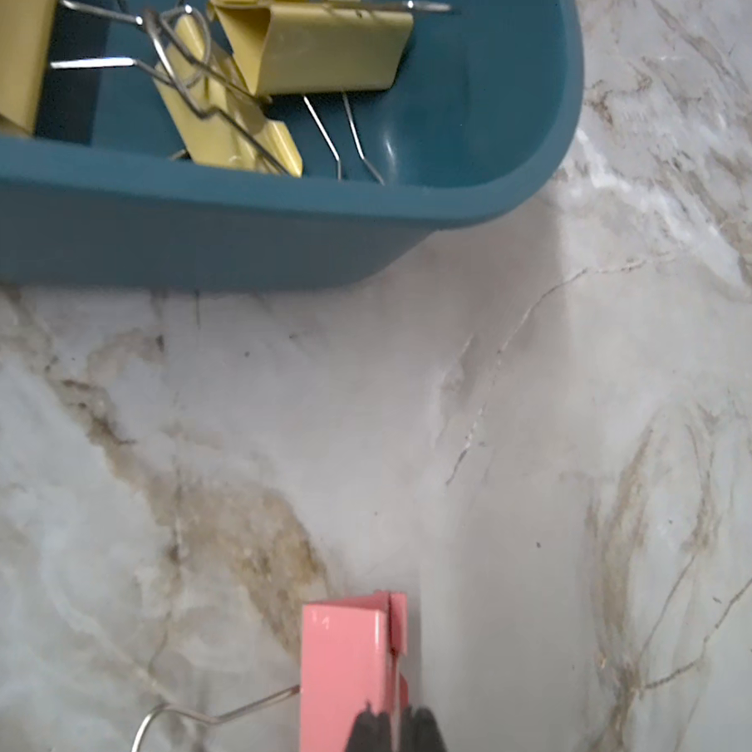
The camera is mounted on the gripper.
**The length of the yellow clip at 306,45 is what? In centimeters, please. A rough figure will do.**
5 centimeters end to end.

